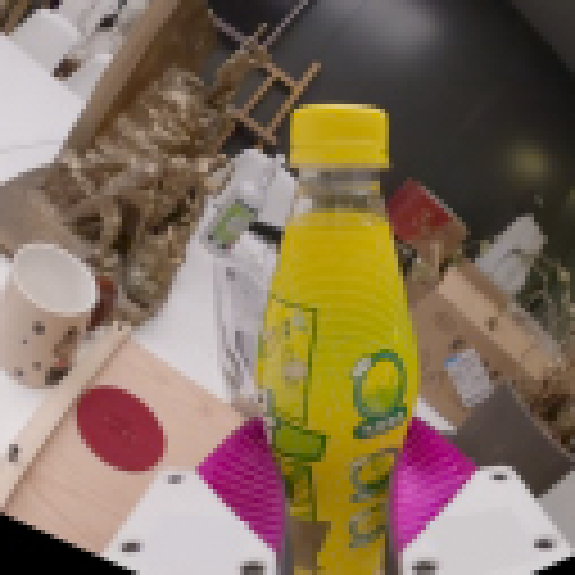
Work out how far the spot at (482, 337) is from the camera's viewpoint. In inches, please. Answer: about 31.7 inches
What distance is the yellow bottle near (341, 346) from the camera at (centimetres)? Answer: about 10.6 centimetres
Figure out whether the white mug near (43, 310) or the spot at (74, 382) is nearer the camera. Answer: the white mug near (43, 310)
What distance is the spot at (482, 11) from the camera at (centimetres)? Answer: about 194.3 centimetres
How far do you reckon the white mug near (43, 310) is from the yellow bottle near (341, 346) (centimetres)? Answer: about 25.0 centimetres
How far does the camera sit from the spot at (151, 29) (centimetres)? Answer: about 39.4 centimetres
